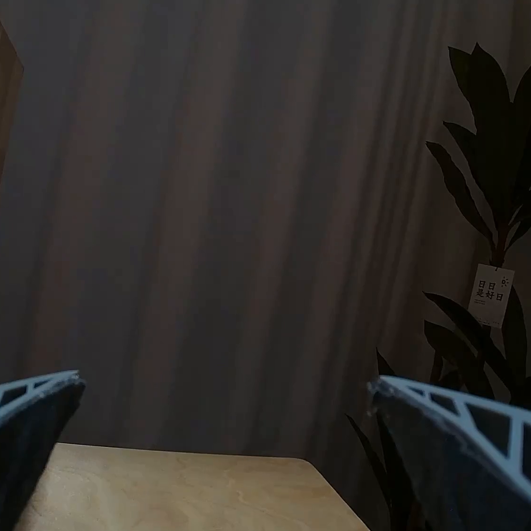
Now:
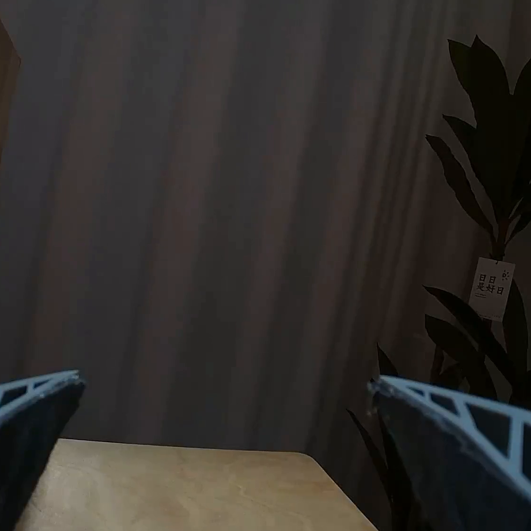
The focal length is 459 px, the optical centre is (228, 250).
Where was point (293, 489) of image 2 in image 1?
[292, 495]
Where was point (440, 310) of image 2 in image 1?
[440, 316]
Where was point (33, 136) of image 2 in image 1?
[35, 141]
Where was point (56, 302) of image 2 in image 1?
[56, 306]
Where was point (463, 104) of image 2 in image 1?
[463, 111]
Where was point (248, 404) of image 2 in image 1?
[248, 408]
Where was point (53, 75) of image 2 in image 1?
[55, 81]
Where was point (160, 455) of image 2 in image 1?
[159, 460]
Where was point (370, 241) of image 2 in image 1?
[370, 247]
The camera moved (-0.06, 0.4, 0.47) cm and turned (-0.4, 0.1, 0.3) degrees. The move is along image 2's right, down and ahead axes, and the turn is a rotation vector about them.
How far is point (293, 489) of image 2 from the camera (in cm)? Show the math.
Same point in image 1: (292, 495)
Lens distortion: too large to triangulate
Estimated depth: about 50.9 cm
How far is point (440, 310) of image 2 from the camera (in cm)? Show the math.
Same point in image 1: (440, 316)
Lens distortion: too large to triangulate
Estimated depth: about 135.3 cm
